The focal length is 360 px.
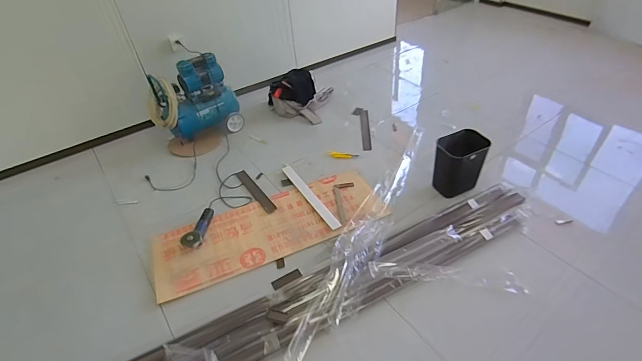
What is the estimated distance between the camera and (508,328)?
164.4 centimetres

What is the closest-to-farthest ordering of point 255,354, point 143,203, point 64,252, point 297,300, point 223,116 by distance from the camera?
point 255,354 < point 297,300 < point 64,252 < point 143,203 < point 223,116

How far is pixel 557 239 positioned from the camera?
1.88 metres

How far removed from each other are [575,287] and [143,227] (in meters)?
2.36

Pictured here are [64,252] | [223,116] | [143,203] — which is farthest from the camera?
[223,116]

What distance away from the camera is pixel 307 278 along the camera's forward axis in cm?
168.3

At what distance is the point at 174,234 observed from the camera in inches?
80.83

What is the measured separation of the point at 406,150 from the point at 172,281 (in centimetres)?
160.3

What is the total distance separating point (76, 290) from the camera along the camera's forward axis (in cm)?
181.9

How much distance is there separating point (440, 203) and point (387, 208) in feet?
1.27

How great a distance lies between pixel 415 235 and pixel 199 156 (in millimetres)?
1646

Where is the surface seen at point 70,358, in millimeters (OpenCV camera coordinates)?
(-1130, 807, 1680)

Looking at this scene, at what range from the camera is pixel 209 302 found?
169.8cm

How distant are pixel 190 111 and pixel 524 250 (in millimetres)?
2338

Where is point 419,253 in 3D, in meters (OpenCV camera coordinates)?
(0.486, 0.363, 1.734)

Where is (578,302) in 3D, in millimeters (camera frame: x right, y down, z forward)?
(1296, 614, 1722)

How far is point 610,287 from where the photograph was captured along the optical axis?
1.65 m

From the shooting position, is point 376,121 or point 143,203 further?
point 376,121

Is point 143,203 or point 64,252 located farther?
point 143,203

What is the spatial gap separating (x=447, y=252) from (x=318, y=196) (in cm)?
80.6

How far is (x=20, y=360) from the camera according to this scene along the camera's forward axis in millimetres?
1547

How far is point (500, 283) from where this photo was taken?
1.68m

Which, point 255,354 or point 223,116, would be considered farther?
point 223,116
